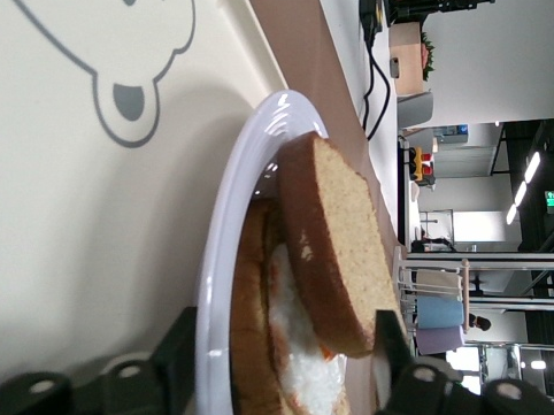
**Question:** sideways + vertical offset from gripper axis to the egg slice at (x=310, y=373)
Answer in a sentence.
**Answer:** The in-plane displacement from the gripper axis to the egg slice at (x=310, y=373) amounts to 7 mm right and 26 mm down.

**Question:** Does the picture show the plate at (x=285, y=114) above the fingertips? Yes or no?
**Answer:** Yes.

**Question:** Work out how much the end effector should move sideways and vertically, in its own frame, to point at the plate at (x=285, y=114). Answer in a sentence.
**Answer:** To center the plate at (x=285, y=114) on the tool axis, the gripper moves 5 mm left and 87 mm up.

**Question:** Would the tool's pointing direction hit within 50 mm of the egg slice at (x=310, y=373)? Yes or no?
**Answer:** Yes.

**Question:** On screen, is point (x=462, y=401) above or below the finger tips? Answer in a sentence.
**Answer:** In the picture, point (x=462, y=401) is below the finger tips.

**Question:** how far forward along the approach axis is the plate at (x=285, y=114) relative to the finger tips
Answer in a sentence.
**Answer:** To be level with the plate at (x=285, y=114), the gripper must still advance 55 mm.

